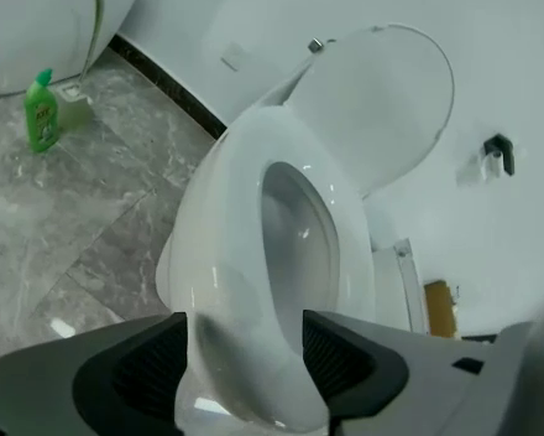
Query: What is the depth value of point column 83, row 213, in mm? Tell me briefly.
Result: The scene depth at point column 83, row 213 is 339 millimetres.
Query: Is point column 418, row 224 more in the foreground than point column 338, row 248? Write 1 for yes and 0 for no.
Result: 0
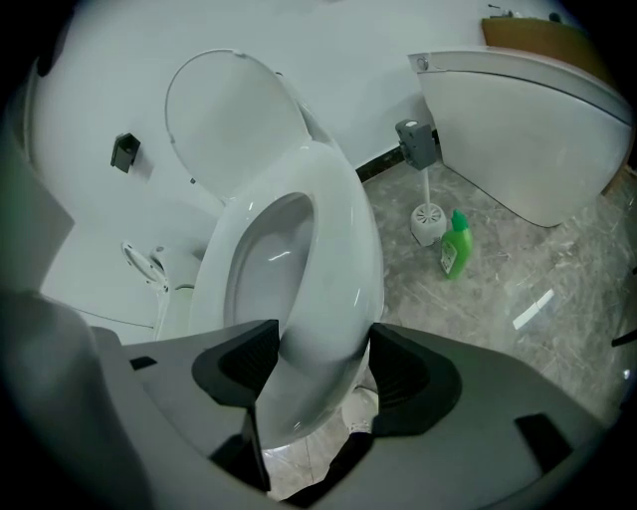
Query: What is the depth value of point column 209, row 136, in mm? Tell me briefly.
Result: The scene depth at point column 209, row 136 is 287 millimetres.
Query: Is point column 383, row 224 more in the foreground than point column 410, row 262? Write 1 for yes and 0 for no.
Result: 0
